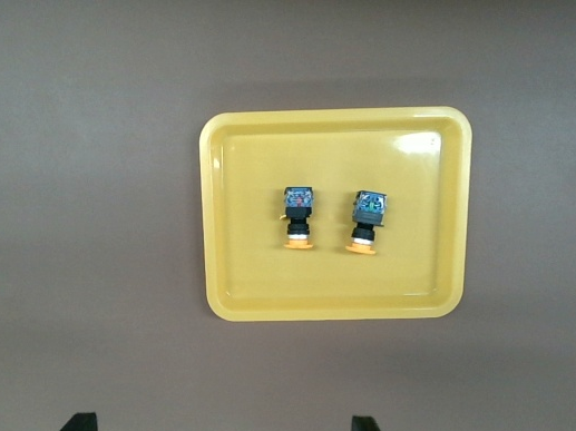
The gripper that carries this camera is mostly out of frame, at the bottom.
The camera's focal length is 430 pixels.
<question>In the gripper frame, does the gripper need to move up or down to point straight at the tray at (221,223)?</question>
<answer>Go up.</answer>
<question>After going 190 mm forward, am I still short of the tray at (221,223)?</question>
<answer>Yes</answer>
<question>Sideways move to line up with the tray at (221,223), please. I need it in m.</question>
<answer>It comes to 0.032 m to the left.</answer>
